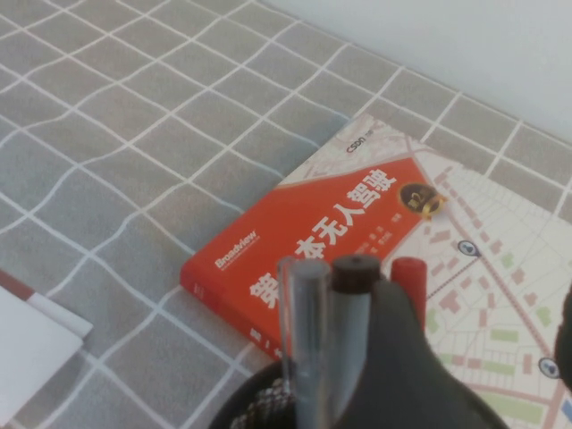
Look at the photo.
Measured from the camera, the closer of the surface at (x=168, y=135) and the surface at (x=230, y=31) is the surface at (x=168, y=135).
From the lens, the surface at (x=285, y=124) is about 356 millimeters away.
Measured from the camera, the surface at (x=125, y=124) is 338 millimeters away.
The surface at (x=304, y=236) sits 276 millimeters from the camera.
